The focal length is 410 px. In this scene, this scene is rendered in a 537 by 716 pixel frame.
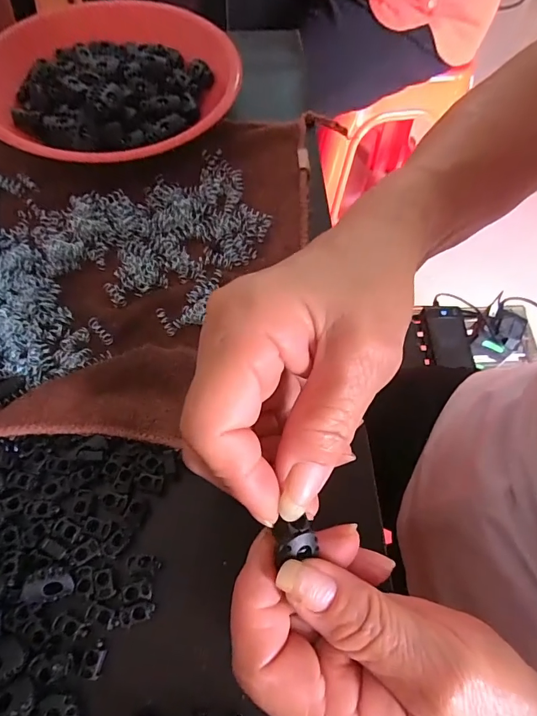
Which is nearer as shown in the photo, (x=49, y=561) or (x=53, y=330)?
(x=49, y=561)

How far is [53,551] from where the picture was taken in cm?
18.7

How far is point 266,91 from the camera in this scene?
41.3 cm

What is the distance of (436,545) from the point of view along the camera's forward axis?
12.08 inches

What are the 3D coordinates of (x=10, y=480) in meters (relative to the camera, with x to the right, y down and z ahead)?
(-0.134, 0.065, 0.205)

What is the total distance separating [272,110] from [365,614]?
43.0 centimetres

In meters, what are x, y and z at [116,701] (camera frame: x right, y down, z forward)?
(-0.066, 0.149, 0.158)

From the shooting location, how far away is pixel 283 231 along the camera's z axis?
11.67 inches

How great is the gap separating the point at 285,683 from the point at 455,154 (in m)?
0.238

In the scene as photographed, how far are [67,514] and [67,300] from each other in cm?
13.1

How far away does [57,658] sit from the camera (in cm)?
16.5

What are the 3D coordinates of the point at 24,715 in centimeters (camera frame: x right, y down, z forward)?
(-10.3, 15.1, 15.2)

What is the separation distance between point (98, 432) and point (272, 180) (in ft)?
0.714

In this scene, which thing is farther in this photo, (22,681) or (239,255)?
(239,255)

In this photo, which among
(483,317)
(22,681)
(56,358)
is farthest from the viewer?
(483,317)

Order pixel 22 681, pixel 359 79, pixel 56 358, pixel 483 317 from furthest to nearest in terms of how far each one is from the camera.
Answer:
pixel 359 79, pixel 483 317, pixel 56 358, pixel 22 681

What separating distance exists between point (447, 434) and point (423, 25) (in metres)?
0.747

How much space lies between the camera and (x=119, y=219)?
28.7cm

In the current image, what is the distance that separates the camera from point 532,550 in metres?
0.253

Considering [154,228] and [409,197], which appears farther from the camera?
[154,228]

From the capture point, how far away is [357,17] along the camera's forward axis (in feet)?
2.546

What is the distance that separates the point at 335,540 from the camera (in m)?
0.151

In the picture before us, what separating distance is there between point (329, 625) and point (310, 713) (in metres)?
0.026
